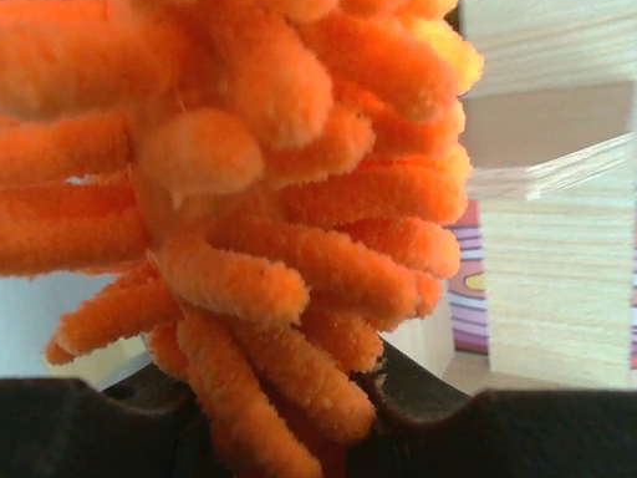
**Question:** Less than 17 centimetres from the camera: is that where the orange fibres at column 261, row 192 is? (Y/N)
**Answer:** Y

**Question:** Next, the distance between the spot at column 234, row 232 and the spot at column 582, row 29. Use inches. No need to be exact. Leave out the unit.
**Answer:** 10

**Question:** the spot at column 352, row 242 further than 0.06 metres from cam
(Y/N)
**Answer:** Y

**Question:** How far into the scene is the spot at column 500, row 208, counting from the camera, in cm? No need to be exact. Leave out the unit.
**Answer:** 30

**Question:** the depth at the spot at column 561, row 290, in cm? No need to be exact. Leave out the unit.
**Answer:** 30

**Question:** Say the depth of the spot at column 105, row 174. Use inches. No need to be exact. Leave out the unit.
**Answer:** 3

